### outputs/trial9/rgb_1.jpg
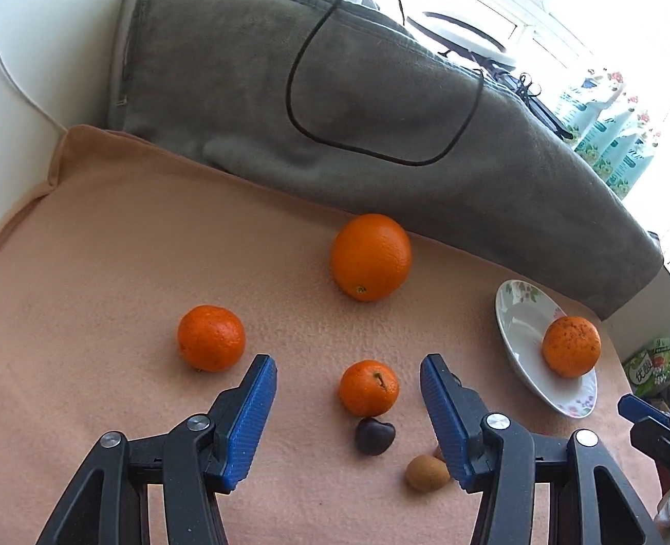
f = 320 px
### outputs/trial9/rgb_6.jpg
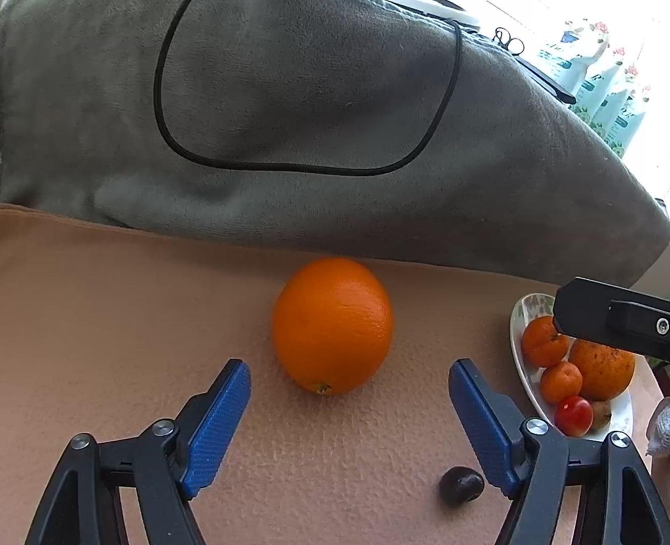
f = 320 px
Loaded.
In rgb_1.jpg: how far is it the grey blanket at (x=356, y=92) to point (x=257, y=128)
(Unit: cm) about 9.9 centimetres
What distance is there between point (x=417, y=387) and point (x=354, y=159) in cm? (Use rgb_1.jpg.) about 20.2 centimetres
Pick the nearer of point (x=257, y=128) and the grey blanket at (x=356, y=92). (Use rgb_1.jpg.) the grey blanket at (x=356, y=92)
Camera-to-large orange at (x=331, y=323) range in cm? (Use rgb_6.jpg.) about 14.2 centimetres
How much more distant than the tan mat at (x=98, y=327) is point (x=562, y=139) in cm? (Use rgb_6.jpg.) about 3.4 centimetres
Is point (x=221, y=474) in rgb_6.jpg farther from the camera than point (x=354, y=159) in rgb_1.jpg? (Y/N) N
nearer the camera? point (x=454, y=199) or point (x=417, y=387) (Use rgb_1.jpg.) point (x=417, y=387)
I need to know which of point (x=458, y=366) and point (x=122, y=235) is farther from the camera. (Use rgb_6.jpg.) point (x=122, y=235)
